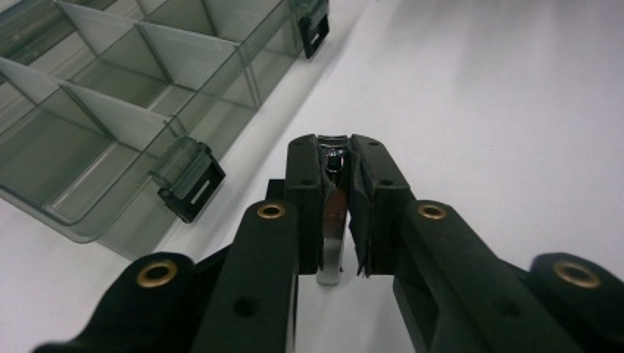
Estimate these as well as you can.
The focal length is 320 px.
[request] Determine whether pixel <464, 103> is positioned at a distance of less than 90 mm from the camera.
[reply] no
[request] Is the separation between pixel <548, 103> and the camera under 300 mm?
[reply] yes
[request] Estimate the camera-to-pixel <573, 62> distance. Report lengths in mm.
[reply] 179 mm
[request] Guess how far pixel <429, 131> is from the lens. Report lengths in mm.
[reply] 160 mm
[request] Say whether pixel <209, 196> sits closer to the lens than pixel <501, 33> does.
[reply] yes
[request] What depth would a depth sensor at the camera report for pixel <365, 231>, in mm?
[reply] 84 mm
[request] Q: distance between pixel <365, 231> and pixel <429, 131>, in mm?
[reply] 96 mm
